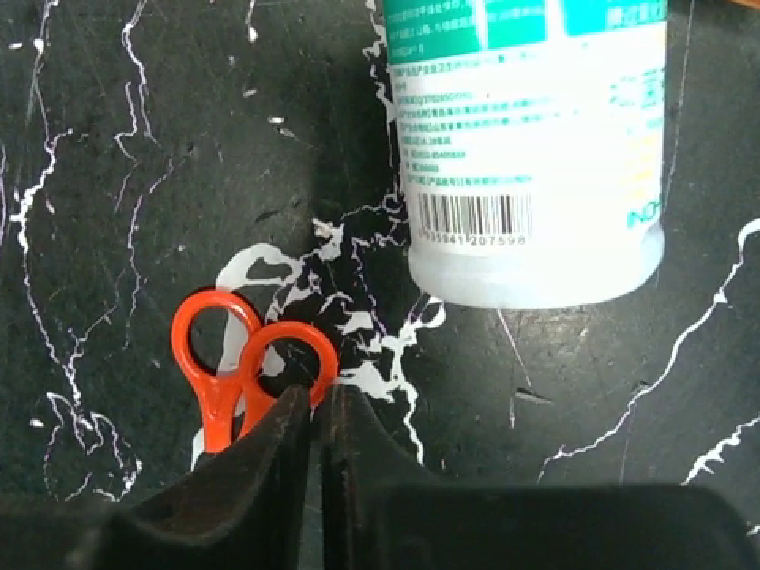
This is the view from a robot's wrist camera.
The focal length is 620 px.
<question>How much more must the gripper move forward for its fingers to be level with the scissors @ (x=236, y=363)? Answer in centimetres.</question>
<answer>~1.3 centimetres.</answer>
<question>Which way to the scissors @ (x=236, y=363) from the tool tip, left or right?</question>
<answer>Left.</answer>
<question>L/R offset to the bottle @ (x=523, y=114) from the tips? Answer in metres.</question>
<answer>Right by 0.033 metres.</answer>
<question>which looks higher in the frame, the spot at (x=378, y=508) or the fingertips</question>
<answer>The fingertips.</answer>
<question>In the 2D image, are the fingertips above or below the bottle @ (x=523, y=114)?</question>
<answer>Below.</answer>
